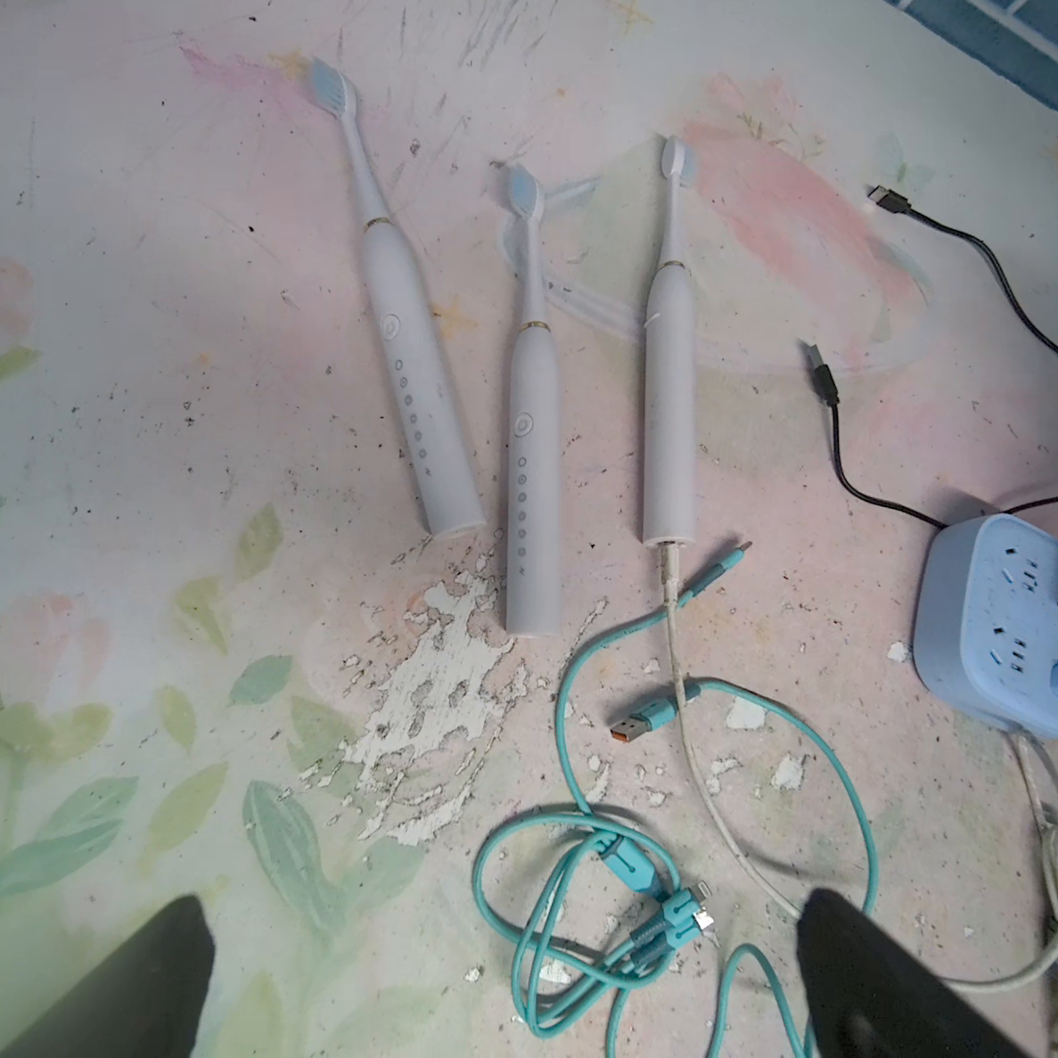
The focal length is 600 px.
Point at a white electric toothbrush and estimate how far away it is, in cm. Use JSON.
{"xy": [668, 439], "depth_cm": 28.2}
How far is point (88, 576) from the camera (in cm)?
23.3
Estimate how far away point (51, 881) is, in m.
0.21
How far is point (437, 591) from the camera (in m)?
0.27
